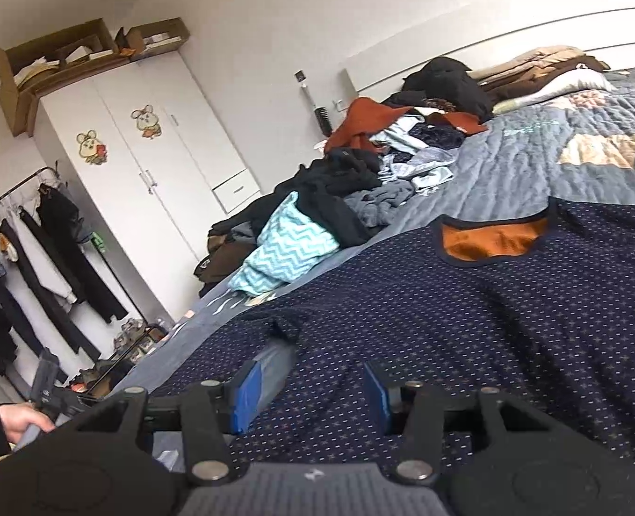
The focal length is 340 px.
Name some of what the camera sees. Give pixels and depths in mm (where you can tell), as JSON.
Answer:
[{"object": "navy dotted shirt", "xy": [480, 327], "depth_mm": 299}, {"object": "bed", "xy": [597, 126]}]

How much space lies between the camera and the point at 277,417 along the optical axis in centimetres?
32.6

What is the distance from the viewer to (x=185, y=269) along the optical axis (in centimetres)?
198.9

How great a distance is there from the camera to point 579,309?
237mm

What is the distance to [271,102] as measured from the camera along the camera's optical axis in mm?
2055

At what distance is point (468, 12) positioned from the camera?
1176 mm

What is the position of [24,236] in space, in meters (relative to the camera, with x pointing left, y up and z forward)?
(1.494, 0.150, 1.323)

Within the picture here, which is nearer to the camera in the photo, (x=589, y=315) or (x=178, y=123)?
(x=589, y=315)

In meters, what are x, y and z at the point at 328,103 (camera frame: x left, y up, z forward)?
(-0.065, 0.888, 1.879)

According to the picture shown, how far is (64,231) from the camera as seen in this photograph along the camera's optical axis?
59.47 inches

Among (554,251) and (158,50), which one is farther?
(158,50)

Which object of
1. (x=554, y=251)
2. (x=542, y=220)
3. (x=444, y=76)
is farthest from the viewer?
(x=444, y=76)

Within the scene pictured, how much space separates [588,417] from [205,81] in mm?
2658

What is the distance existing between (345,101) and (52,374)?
1.86 m

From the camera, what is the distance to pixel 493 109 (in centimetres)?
106.8

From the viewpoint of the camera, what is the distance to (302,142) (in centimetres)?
211.2

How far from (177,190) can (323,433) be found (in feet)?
6.64

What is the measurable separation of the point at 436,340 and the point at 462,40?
1.52 meters
